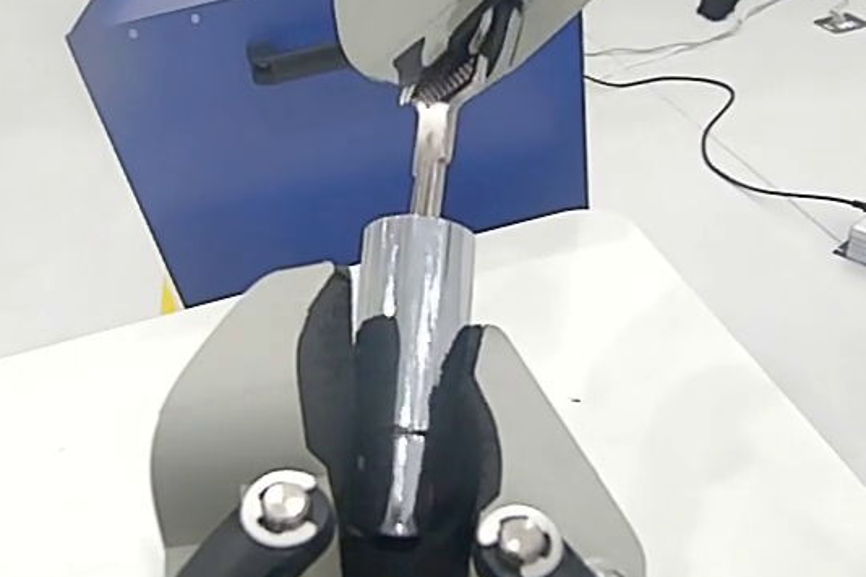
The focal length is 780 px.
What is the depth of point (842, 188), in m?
1.689
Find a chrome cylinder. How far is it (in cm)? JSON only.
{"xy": [419, 260], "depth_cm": 12.5}
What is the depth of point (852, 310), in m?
1.400
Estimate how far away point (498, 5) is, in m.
0.126
